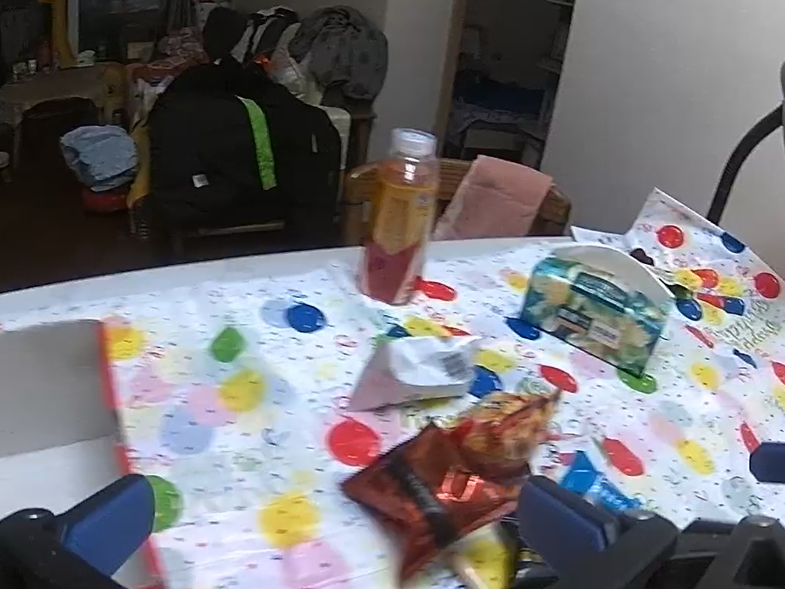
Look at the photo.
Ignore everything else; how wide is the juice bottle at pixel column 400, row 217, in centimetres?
7 cm.
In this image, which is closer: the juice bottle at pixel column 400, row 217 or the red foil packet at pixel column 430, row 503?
The red foil packet.
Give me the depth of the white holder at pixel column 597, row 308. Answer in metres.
0.54 m.
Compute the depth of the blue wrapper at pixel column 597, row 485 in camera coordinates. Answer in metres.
0.35 m.
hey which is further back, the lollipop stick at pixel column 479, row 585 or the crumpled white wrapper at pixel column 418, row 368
The crumpled white wrapper.
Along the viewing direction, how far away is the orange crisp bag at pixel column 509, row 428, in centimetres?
35 cm.
